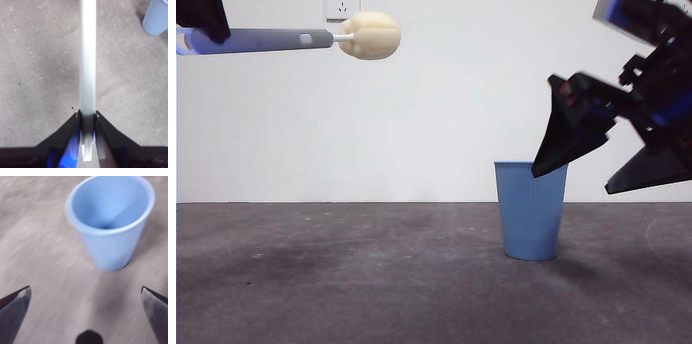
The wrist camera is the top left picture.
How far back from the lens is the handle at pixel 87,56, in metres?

0.113

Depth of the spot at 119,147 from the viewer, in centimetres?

7.1

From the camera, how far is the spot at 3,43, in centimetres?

37.0

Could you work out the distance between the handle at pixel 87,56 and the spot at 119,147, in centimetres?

6.6

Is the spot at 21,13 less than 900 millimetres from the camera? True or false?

true

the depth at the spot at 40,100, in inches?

13.1

